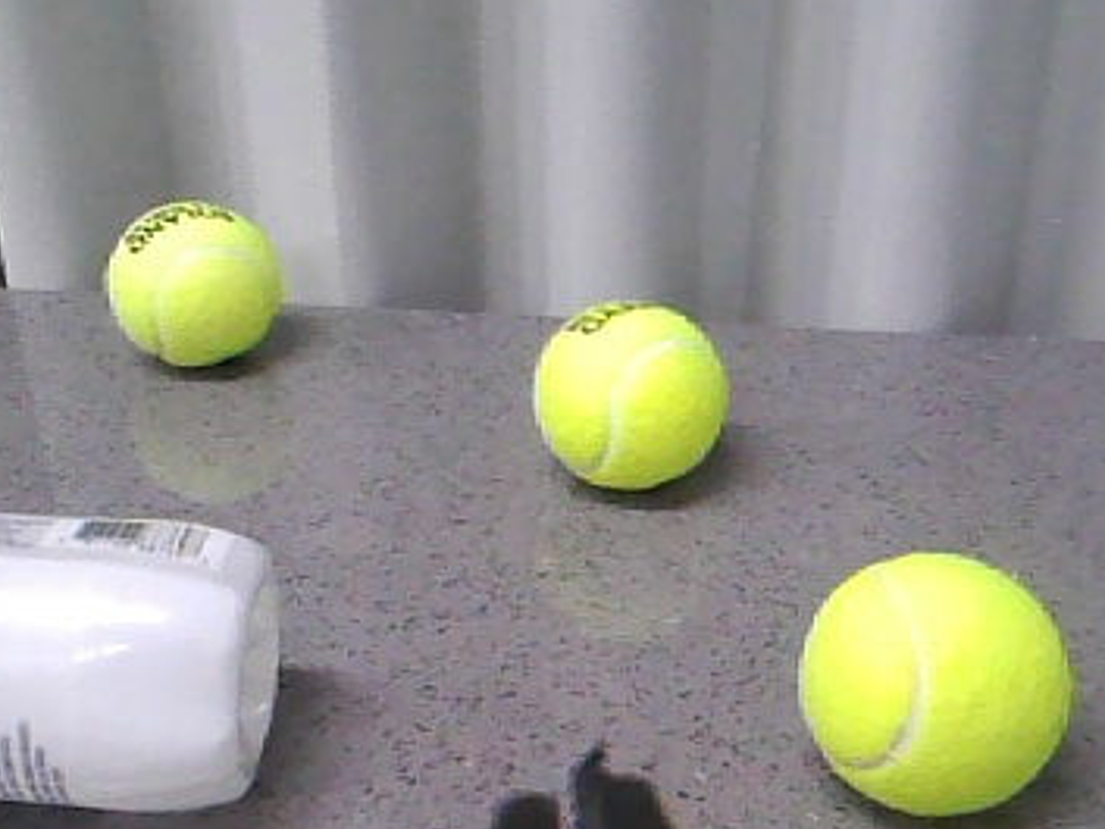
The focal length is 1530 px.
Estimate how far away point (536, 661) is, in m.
0.456
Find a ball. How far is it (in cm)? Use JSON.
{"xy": [931, 671], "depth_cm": 36.5}
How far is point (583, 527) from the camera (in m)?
0.525
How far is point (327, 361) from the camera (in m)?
0.654
